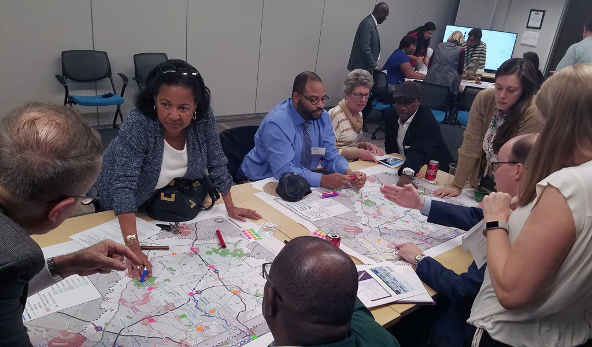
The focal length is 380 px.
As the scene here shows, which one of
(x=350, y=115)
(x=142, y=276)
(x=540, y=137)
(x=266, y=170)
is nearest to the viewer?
(x=540, y=137)

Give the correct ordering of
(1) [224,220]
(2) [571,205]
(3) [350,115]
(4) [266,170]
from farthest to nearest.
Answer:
(3) [350,115], (4) [266,170], (1) [224,220], (2) [571,205]

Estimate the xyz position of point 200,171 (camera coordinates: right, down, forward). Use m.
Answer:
(-0.49, -0.01, 1.98)

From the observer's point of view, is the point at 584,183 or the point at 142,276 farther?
the point at 142,276

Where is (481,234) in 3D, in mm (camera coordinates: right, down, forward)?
(793, 260, 1631)

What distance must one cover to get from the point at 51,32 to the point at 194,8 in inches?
72.0

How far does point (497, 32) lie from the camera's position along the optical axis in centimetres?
753

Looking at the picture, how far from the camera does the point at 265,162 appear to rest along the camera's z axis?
2760mm

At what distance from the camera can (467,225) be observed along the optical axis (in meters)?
2.04

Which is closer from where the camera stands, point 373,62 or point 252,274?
point 252,274

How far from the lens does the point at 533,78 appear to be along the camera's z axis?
2.41 metres

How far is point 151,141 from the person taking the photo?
1768mm

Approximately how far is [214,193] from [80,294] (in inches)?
32.2

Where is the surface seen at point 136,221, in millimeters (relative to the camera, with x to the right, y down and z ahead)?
(-767, 233, 1843)

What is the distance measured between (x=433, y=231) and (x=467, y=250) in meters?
0.22

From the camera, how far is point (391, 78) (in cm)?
671

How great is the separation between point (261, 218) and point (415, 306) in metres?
0.86

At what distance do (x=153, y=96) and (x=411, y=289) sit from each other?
141cm

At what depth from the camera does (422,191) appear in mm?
2578

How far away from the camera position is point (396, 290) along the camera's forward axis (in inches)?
60.7

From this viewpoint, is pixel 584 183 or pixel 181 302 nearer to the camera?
pixel 584 183

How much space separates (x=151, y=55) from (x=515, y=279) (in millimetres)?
5123

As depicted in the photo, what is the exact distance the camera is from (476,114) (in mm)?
2658
